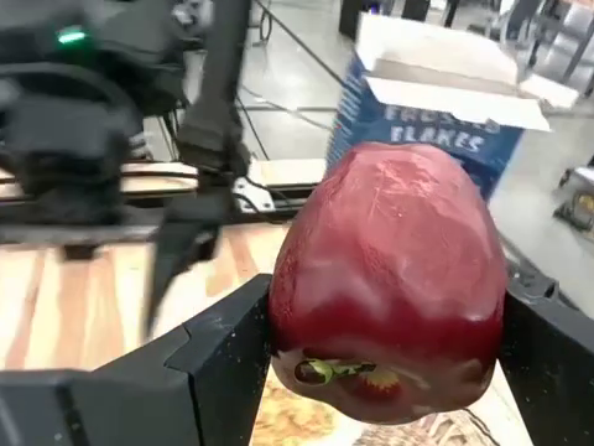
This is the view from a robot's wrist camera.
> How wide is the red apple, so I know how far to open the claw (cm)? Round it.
5 centimetres
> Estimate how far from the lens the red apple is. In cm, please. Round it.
8 centimetres
